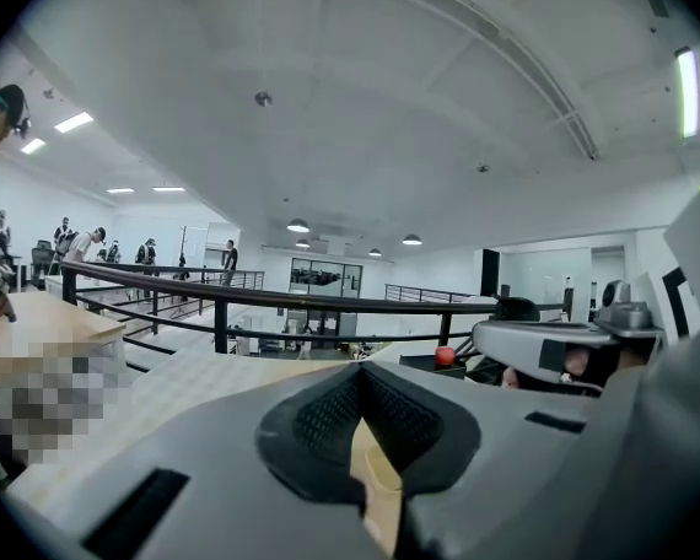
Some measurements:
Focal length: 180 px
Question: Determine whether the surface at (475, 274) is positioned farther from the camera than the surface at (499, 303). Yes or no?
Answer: Yes

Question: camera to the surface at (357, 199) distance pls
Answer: 4.44 meters

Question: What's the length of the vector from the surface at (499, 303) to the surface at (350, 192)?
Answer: 4.03 meters

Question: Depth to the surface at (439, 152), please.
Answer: 2.60 meters

